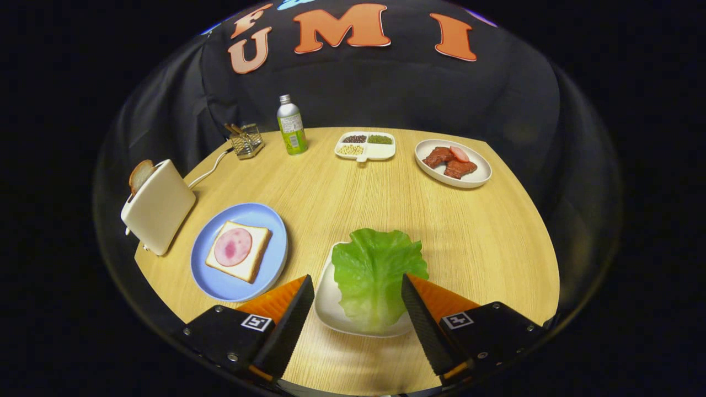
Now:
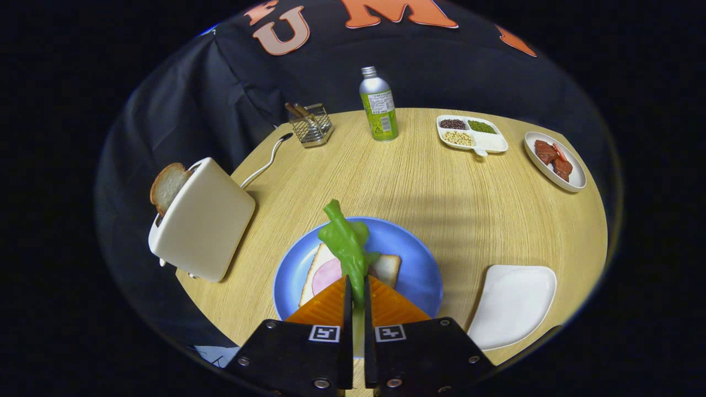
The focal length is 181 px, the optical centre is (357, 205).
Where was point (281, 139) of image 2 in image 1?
[226, 151]
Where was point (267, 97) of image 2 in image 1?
[225, 111]
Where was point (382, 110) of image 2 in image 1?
[290, 129]
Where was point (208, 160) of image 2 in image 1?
[168, 161]
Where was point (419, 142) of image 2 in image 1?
[319, 155]
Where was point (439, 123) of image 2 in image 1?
[342, 139]
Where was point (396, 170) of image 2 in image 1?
[292, 176]
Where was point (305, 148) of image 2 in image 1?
[240, 160]
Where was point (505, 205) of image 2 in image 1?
[371, 199]
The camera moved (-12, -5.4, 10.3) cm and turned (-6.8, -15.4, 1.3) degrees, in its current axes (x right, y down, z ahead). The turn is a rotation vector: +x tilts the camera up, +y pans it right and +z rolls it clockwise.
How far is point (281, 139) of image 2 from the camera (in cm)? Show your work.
In image 1: (226, 151)
Lens distortion: too large to triangulate
Estimated depth: about 54.6 cm
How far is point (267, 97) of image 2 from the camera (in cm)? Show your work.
In image 1: (225, 111)
Lens distortion: too large to triangulate
Estimated depth: about 72.7 cm
